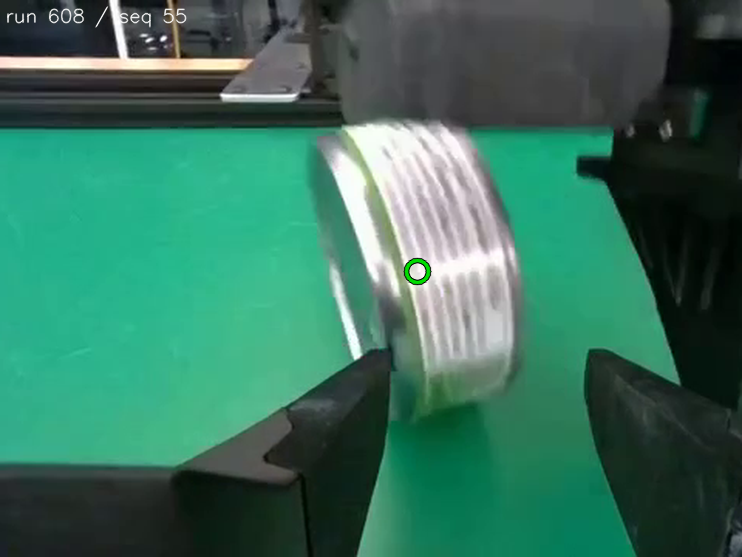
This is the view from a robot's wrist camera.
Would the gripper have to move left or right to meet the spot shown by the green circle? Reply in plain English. I'm going with left.
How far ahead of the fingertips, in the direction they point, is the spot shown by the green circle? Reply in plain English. Something like 10 mm.
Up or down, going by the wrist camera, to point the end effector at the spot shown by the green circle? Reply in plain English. It's up.
